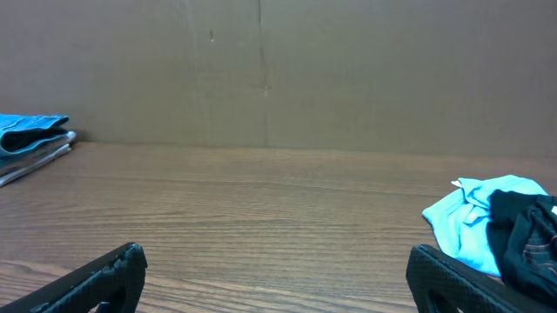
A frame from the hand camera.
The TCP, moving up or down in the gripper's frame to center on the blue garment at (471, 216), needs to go 0.167 m down.
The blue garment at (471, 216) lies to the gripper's right.
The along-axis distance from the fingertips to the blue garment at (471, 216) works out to 0.248 m.
